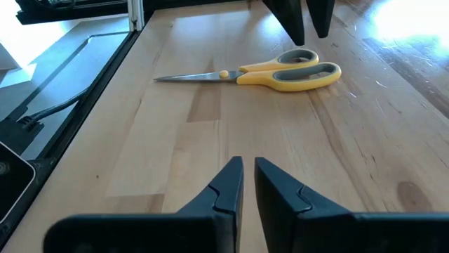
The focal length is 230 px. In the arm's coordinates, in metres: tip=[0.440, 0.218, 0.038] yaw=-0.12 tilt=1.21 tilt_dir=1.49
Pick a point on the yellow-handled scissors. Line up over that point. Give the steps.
Yellow-handled scissors: at (283, 74)
Going straight down, the gripper lands at: (255, 211)
Error right in the picture ≈ 0.041 m
Error up in the picture ≈ 0.139 m
Picture right, in the arm's axes = (cos(yaw), sin(yaw)) = (cos(-0.12), sin(-0.12)) = (0.993, -0.120)
Picture up, in the arm's axes = (-sin(yaw), cos(yaw)) = (0.120, 0.993)
Move = error right * picture right + error up * picture up = 0.041 * (0.993, -0.120) + 0.139 * (0.120, 0.993) = (0.057, 0.133) m
Target = tip + move = (0.440, 0.218) + (0.057, 0.133) = (0.497, 0.351) m
Length of the move = sqrt(0.057^2 + 0.133^2) = 0.145 m
Lined up already (within 0.02 m)? 0.145 >= 0.02, so no
